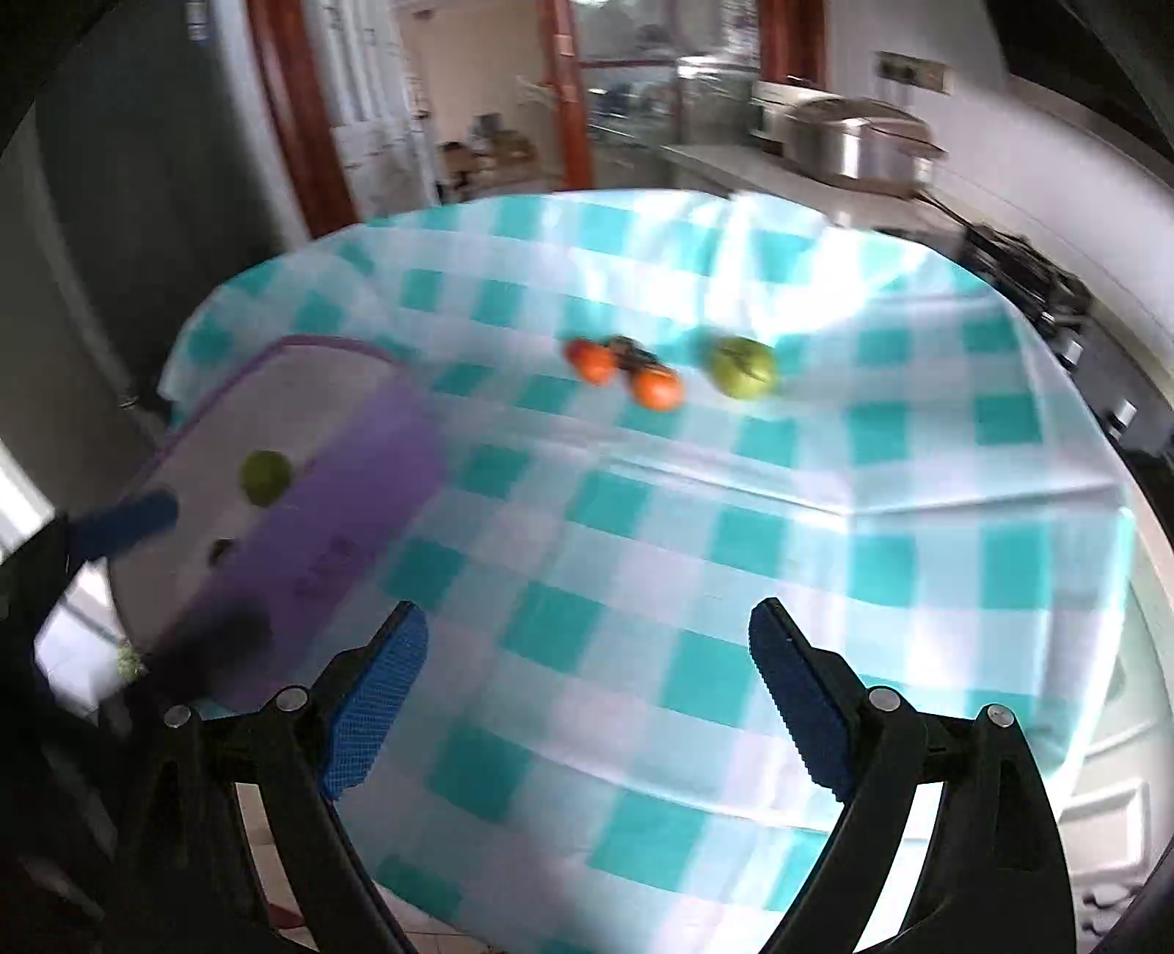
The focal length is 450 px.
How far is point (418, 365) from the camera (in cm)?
52.2
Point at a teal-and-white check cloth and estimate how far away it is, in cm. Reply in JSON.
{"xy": [588, 773], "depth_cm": 23.3}
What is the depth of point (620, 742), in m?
0.244
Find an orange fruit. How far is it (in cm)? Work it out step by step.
Position in the image: (658, 389)
Edge pixels: (631, 388), (682, 388)
Span in pixels = 682 - 631 = 51 px
Actual span: about 4.8 cm
Depth = focal length * actual span / span in pixels = 450 * 4.8 / 51 = 42.4 cm
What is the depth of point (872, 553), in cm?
29.6
